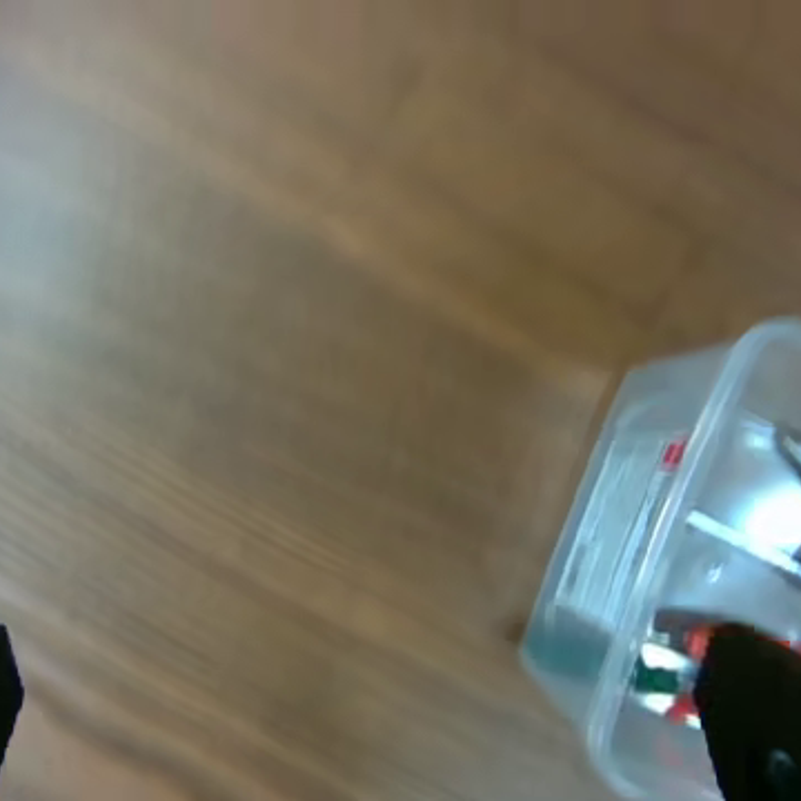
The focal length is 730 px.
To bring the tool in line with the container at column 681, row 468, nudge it right.
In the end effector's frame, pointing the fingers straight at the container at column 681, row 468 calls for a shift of 12 centimeters to the right and 6 centimeters down.
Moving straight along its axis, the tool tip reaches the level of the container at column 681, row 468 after 15 centimeters.
